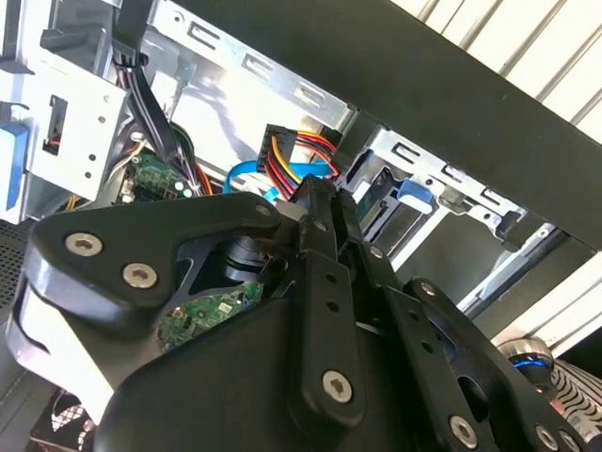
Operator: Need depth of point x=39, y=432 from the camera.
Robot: Roughly 12.8 in.
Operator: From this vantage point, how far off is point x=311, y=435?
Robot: Roughly 2.4 in.
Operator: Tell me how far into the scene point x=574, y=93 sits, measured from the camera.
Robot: Roughly 11.9 in.
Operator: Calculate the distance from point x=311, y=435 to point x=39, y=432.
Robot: Roughly 15.0 in.
